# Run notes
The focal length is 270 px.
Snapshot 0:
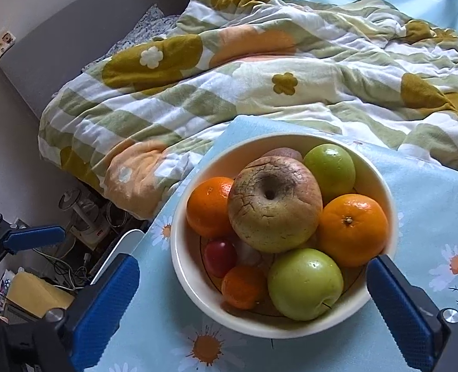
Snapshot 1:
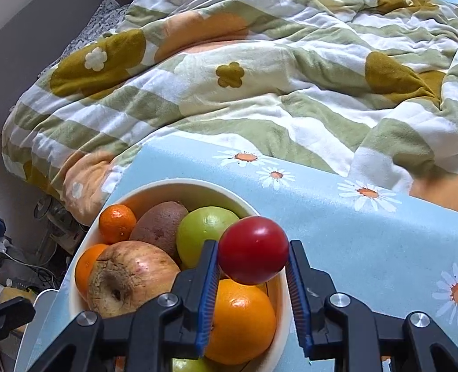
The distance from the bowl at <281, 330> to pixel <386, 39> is 73.8 cm.
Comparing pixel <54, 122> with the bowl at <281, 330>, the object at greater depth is pixel <54, 122>.
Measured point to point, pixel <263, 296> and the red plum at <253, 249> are 7.4 cm apart.
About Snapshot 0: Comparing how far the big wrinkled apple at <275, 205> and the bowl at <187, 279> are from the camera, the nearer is the big wrinkled apple.
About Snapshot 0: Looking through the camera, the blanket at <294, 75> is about 62.6 cm away.
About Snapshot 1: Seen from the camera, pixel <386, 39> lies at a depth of 55.4 cm.
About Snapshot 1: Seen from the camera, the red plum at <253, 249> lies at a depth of 10.1 cm.
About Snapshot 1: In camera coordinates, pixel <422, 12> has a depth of 53.1 cm.
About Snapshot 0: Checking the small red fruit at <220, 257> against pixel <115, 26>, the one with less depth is the small red fruit at <220, 257>.
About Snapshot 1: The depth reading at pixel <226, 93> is 57.7 cm.
